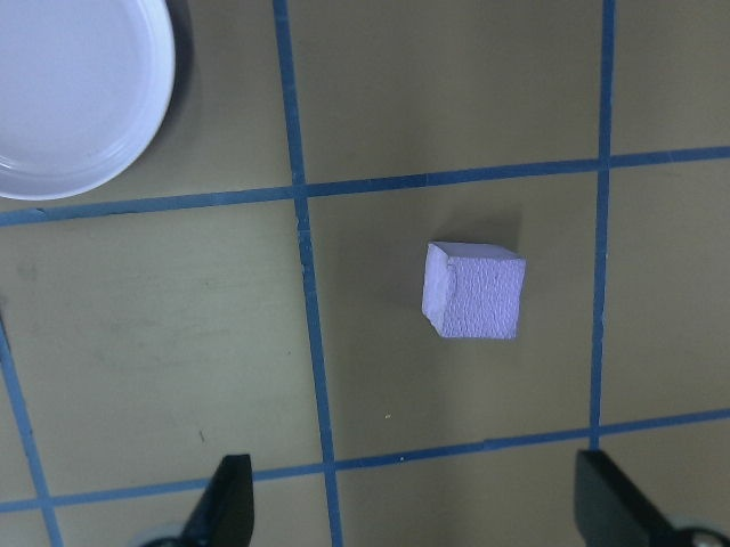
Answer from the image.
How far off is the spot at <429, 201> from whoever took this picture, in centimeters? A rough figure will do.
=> The depth is 41 cm.
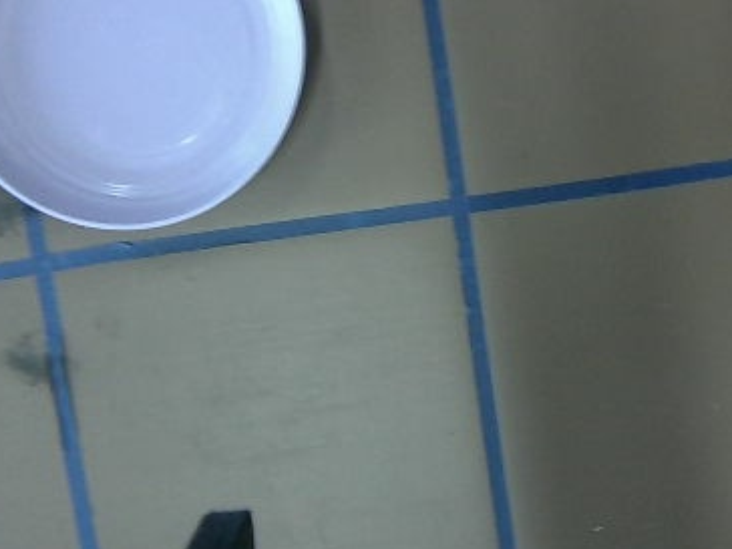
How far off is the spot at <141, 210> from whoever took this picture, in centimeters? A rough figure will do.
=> The depth is 52 cm.
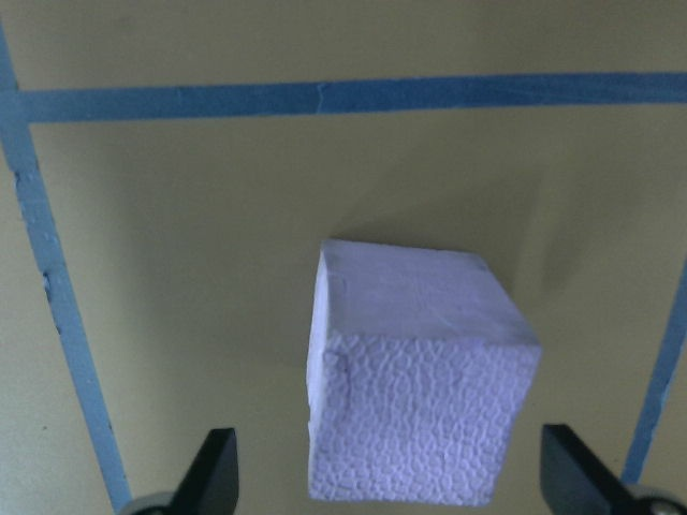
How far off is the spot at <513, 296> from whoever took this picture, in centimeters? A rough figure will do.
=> The depth is 19 cm.
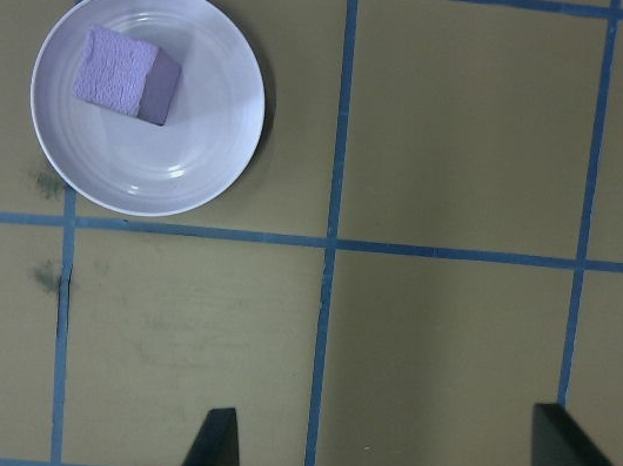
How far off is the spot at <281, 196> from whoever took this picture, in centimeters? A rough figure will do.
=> The depth is 50 cm.
